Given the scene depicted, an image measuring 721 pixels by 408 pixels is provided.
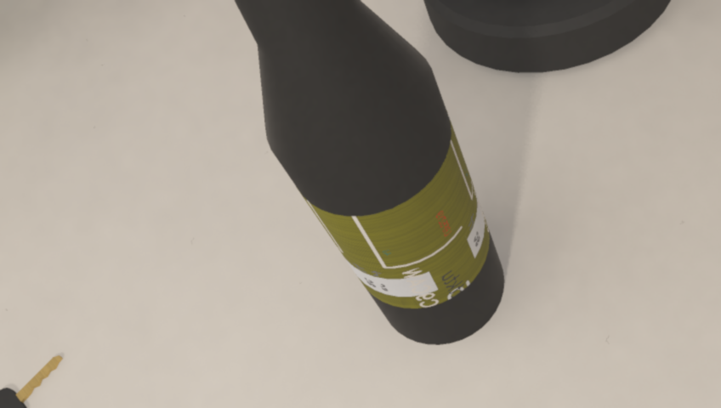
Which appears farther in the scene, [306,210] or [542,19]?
[306,210]

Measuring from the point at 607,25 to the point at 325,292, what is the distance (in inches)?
7.54

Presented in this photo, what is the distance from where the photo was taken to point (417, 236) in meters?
0.288

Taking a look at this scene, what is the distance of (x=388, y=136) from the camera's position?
0.812ft

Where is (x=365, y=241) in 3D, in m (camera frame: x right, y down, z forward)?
(0.002, 0.013, 0.288)

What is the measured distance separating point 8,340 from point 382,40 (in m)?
0.310

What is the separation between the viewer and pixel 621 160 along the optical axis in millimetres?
385

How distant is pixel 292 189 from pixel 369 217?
0.171 metres

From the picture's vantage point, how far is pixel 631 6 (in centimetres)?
39.5

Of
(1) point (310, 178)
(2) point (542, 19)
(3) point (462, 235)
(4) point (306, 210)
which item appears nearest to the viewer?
(1) point (310, 178)

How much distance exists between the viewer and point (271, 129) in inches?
10.20

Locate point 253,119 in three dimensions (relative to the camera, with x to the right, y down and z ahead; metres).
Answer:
(-0.063, -0.050, 0.475)

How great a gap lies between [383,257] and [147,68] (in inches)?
11.66

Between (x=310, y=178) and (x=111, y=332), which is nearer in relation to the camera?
(x=310, y=178)

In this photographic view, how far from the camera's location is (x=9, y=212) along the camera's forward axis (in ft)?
1.630

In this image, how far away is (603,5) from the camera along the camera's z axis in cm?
39.3

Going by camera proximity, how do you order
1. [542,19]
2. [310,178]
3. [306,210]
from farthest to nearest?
[306,210], [542,19], [310,178]

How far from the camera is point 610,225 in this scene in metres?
0.369

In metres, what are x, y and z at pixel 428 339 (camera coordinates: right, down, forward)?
(0.030, 0.061, 0.361)

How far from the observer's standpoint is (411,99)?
0.250 metres

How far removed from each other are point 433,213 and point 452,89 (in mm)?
172

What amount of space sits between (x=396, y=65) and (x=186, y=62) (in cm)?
30.6

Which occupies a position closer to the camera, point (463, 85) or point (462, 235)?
point (462, 235)
